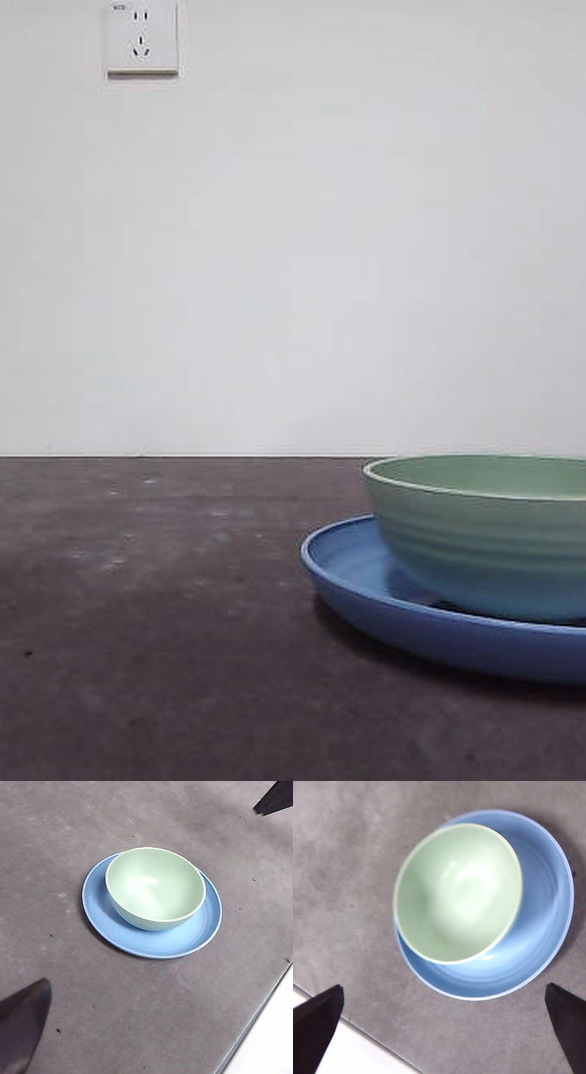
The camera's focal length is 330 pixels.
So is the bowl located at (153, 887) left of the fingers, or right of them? left
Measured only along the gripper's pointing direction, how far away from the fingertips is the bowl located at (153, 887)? ~383 mm
